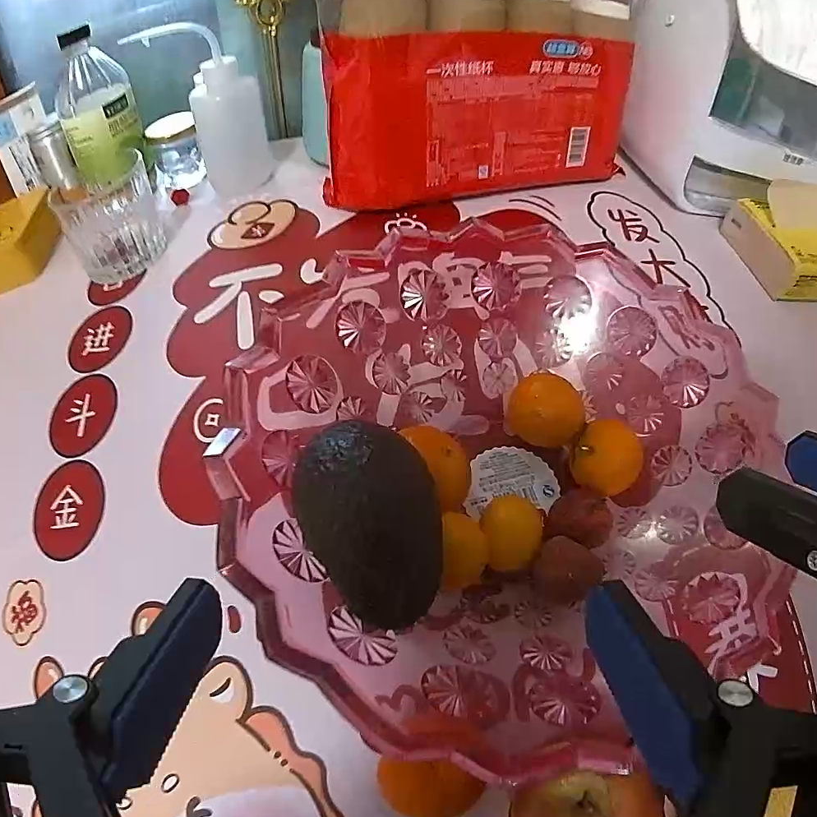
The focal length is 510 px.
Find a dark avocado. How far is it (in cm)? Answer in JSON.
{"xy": [366, 522], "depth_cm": 17.6}
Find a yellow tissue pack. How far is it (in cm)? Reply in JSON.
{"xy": [794, 243], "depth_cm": 32.0}
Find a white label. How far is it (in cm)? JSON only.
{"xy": [511, 479], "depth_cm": 26.3}
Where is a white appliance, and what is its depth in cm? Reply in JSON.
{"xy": [729, 90], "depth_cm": 27.4}
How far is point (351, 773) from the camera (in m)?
0.195
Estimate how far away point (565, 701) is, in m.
0.168
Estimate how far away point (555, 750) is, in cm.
14.4
